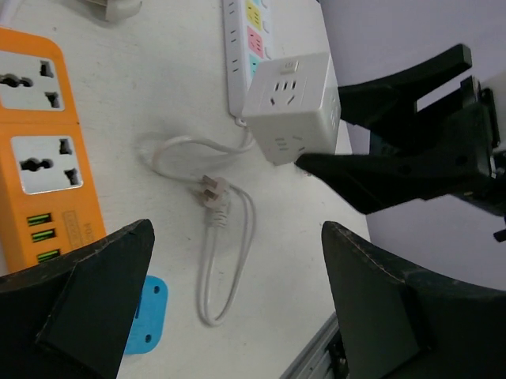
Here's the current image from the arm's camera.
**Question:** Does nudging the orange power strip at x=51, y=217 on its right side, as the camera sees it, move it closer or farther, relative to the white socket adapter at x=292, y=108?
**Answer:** farther

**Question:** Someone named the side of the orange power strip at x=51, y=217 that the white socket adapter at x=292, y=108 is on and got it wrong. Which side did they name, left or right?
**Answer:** left

